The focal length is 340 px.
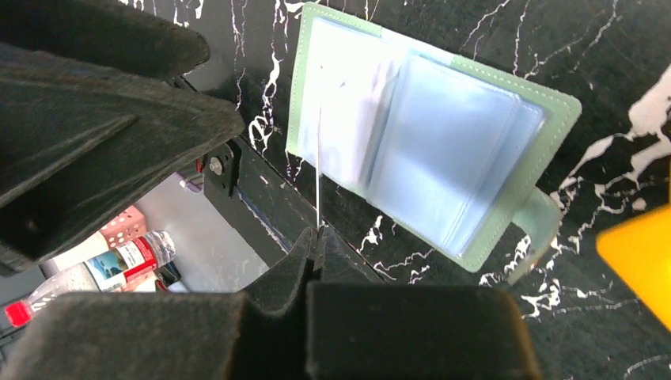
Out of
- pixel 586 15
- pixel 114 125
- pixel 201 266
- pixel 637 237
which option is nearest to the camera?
pixel 637 237

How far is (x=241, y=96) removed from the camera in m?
0.29

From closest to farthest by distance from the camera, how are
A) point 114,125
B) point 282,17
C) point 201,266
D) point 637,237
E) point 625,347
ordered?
point 637,237
point 114,125
point 625,347
point 282,17
point 201,266

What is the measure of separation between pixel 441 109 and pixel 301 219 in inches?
6.75

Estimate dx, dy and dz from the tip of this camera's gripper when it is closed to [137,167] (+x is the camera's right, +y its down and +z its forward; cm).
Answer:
(-6.1, -2.7, -3.1)

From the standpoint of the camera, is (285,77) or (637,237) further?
(285,77)

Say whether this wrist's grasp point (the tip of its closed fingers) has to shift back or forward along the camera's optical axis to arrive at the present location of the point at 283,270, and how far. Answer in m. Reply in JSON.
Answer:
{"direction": "back", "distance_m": 0.056}

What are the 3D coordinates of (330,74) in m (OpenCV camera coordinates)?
(-0.003, -0.072, 0.207)

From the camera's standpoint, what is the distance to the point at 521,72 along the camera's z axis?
148 millimetres

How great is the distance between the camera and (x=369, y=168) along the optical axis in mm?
216

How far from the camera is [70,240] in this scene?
0.11 metres

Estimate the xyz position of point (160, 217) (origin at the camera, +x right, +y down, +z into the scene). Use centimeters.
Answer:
(-30.4, 4.1, 59.1)

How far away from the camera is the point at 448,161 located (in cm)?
17.7

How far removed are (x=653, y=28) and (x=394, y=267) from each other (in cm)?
18.0

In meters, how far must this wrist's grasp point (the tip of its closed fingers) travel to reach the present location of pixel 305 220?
0.15

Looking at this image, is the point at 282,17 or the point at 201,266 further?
the point at 201,266

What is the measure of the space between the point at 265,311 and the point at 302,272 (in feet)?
0.16

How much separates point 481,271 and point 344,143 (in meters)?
0.11

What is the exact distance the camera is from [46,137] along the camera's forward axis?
0.320 feet

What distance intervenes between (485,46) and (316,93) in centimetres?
10.4

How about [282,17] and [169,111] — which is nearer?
[169,111]

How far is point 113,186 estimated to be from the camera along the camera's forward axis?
118 mm

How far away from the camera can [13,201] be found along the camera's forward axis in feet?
0.34

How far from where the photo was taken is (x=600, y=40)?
0.413 ft

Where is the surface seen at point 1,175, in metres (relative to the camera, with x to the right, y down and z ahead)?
(-0.093, -0.005, 0.095)

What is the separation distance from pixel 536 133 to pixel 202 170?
0.35 metres

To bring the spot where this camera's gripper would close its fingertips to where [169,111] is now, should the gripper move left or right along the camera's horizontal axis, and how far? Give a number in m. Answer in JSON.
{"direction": "left", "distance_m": 0.046}
